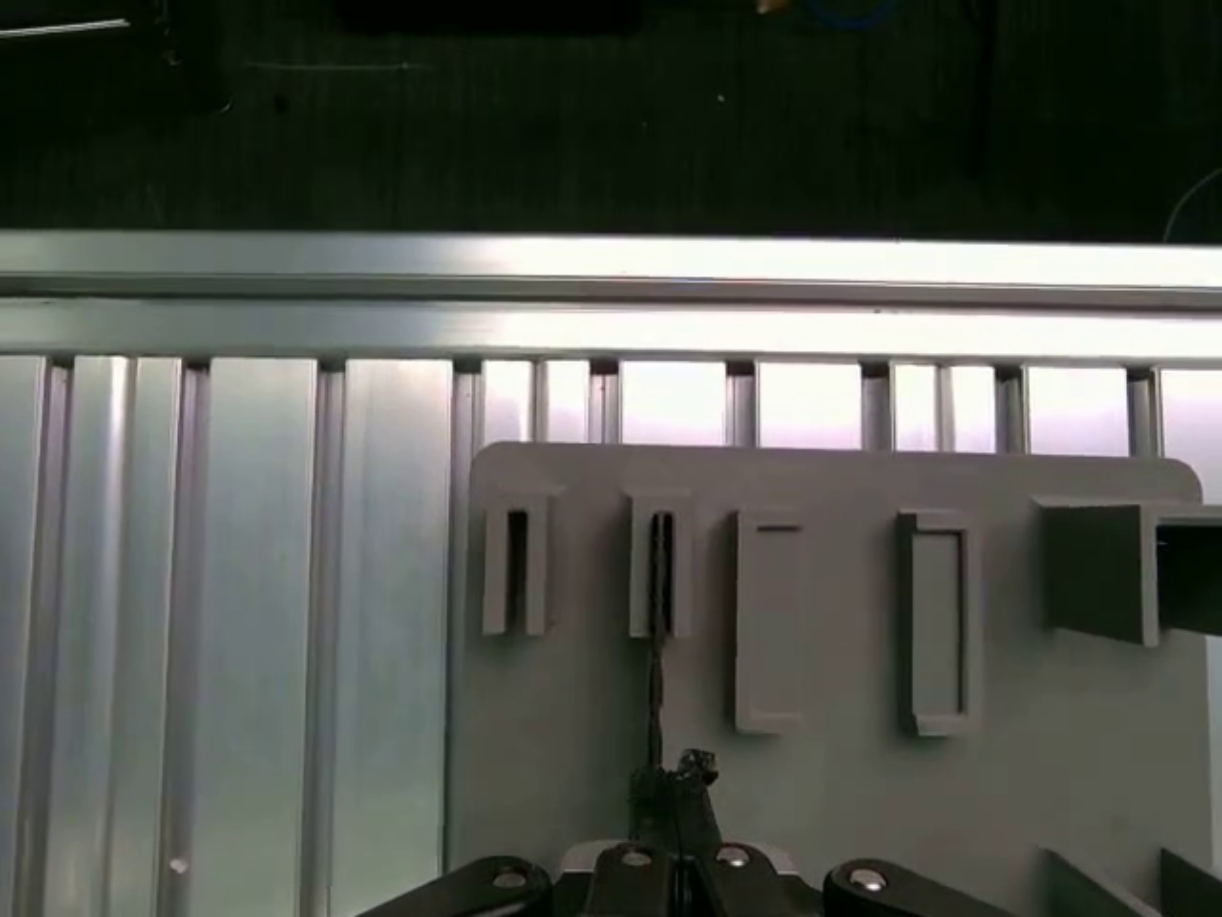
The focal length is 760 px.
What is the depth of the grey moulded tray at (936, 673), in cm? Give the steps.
Real size ≈ 21.2 cm
Opposite edges: (453, 668), (1205, 690)
Size in pixels = √((1205 − 453)² + (690 − 668)²) = 752 px
Depth = focal length × real size ÷ size in pixels = 760 × 21.2 ÷ 752 = 21.4 cm
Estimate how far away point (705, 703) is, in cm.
20.8
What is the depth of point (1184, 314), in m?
0.225
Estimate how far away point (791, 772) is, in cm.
20.8
